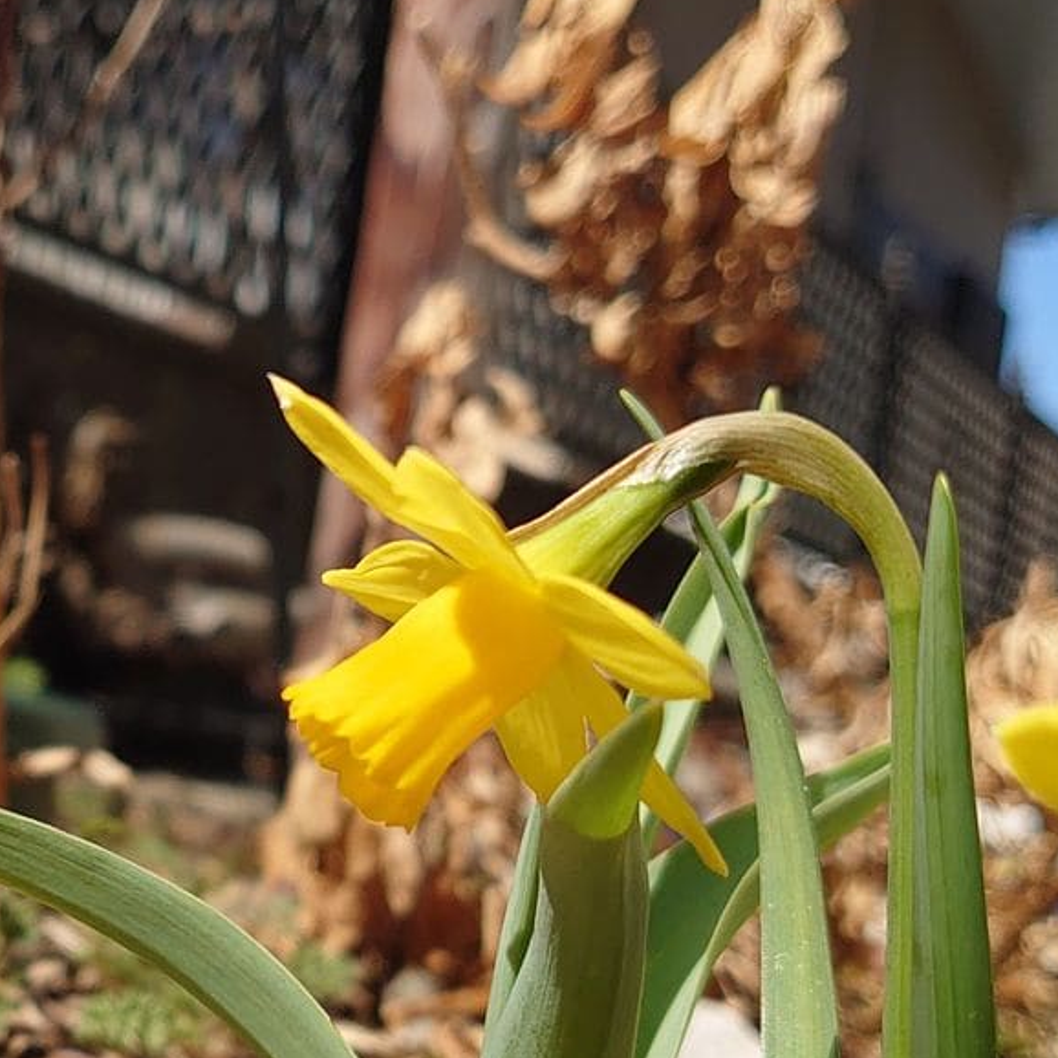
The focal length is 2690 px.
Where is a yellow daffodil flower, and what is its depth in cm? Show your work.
Location: (471, 645)
Edge pixels: (273, 381), (722, 870)
Size in the image = sqrt((722 - 273)^2 + (870 - 381)^2) = 664 px
True size: about 7.3 cm
Depth = focal length * true size / size in the image = 2690 * 7.3 / 664 = 29.6 cm
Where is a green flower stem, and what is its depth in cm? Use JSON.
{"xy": [903, 599], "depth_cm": 31.9}
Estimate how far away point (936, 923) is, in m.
0.301
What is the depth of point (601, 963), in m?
0.319
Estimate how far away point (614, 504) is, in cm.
30.4
